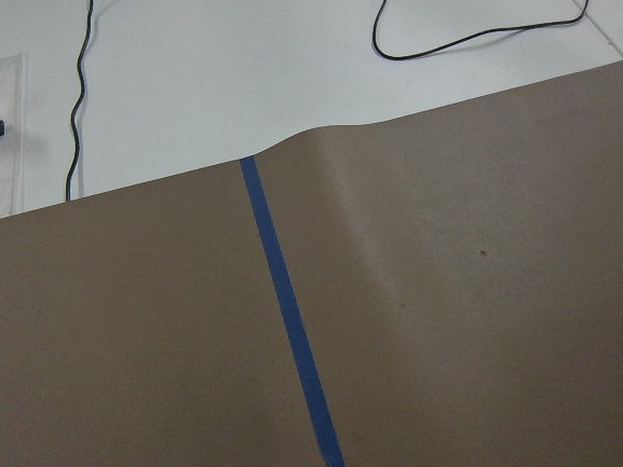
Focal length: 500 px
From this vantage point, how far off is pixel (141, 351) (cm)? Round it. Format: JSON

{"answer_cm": 28}

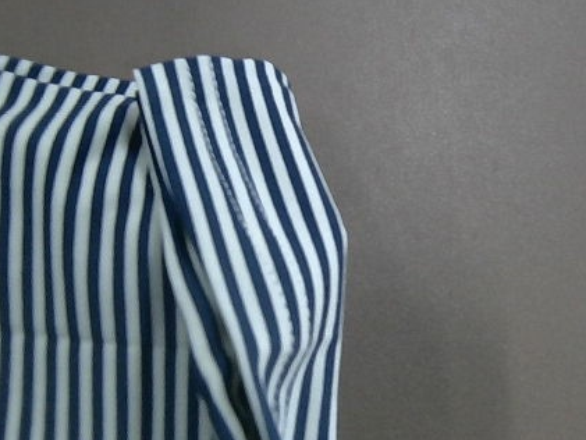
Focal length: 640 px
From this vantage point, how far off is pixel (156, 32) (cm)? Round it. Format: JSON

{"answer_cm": 20}

